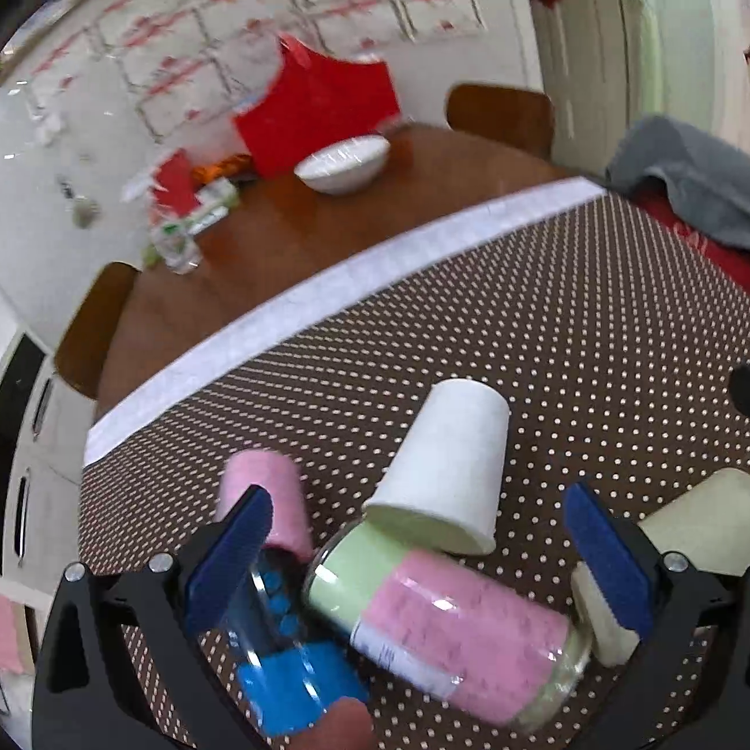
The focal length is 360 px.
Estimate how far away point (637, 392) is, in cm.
23.0
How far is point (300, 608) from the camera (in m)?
0.16
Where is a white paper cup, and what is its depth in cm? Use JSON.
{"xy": [446, 467], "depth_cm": 17.0}
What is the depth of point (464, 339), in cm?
29.4
